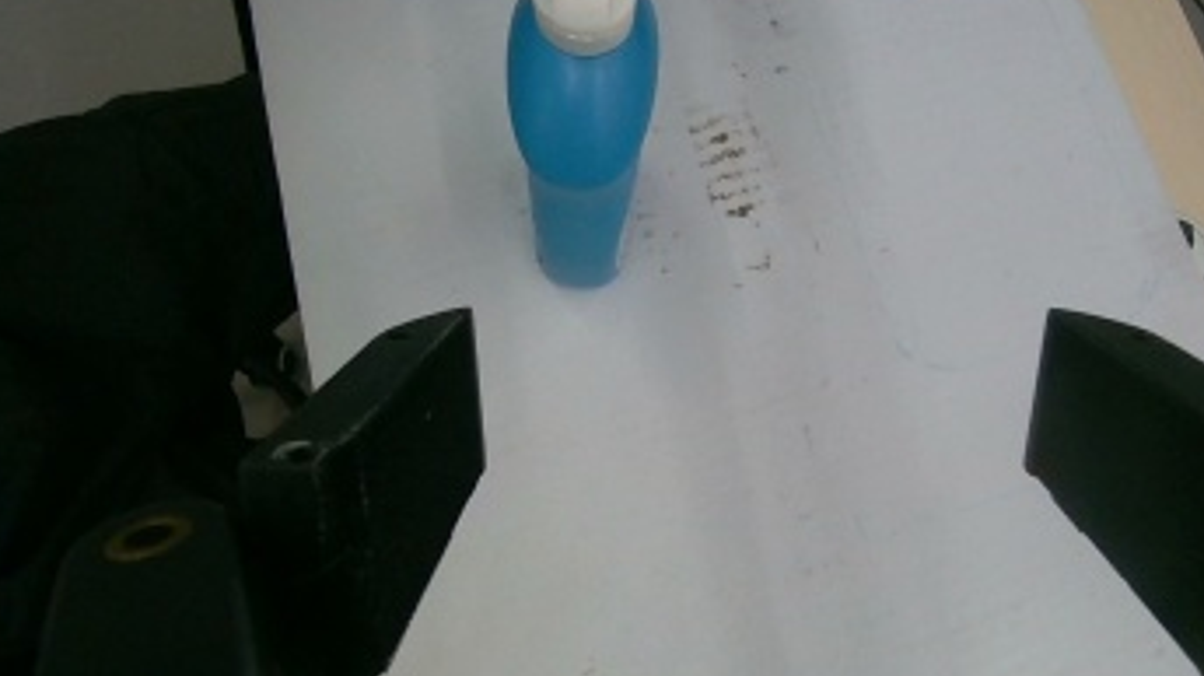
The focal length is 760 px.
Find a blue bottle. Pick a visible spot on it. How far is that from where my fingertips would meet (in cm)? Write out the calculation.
Where the fingertips would meet: at (744, 355), depth ≈ 11.2 cm
Blue bottle: at (579, 54), depth ≈ 24.6 cm
Forward = object depth - fingertip depth = 24.6 - 11.2 = 13.4 cm
Right of the fingertips ≈ -4.3 cm
Down from the fingertips ≈ -9.0 cm
Total distance = sqrt(forward^2 + right^2 + down^2) = sqrt(13.4^2 + (-4.3)^2 + (-9.0)^2) = 16.7 cm
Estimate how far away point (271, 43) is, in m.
0.421
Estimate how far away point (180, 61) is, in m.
1.087
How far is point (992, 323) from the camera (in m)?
0.434
